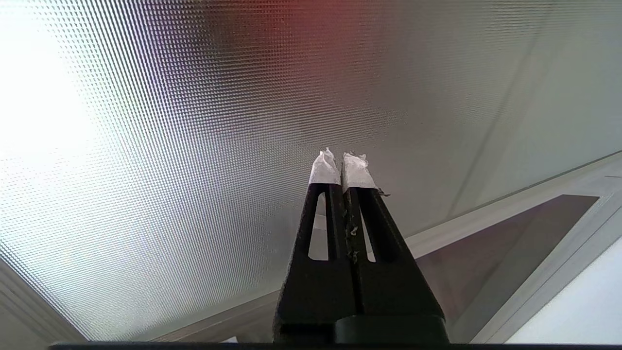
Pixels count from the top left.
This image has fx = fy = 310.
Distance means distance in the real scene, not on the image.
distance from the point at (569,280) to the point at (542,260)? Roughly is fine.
6 centimeters
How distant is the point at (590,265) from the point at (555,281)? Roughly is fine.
7 centimeters
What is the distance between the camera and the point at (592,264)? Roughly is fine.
47 centimeters
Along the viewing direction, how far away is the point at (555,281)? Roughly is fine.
53 centimeters
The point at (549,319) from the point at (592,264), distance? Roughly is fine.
14 centimeters
